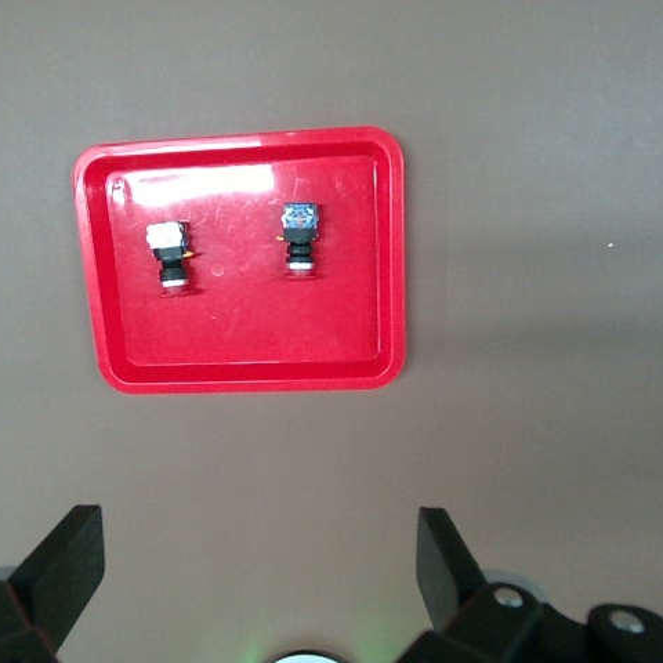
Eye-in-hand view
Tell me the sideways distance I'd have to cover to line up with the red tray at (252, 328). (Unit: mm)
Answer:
left: 38 mm
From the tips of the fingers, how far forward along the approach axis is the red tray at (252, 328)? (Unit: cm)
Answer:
roughly 43.8 cm
